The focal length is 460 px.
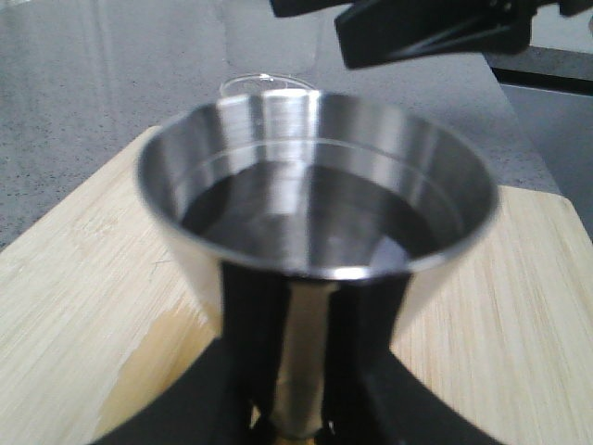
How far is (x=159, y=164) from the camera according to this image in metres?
0.069

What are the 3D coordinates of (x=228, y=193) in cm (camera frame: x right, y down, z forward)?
(-1.3, -0.2, 8.4)

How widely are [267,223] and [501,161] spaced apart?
318 millimetres

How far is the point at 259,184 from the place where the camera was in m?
0.086

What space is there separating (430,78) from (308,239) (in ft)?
1.539

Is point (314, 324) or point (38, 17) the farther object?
point (38, 17)

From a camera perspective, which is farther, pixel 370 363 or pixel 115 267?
pixel 115 267

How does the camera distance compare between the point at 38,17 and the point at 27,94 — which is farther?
the point at 38,17

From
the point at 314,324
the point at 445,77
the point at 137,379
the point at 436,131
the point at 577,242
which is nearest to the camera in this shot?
the point at 314,324

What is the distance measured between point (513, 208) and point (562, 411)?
0.132 metres

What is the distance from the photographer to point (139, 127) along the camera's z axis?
357mm

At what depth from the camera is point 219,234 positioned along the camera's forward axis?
0.276ft

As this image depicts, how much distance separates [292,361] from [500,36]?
178 millimetres

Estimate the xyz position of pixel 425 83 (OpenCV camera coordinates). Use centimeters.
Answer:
(13.9, -12.9, 49.5)

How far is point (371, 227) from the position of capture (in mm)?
87

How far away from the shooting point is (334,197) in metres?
0.088

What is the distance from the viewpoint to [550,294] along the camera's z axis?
21.2cm

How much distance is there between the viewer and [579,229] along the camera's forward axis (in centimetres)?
25.7

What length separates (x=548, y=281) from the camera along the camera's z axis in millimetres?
219

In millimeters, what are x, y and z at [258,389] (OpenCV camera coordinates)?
(-6, 30, 73)

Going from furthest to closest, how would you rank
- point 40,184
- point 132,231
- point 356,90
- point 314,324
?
point 356,90 → point 40,184 → point 132,231 → point 314,324

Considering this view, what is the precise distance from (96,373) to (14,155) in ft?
0.684
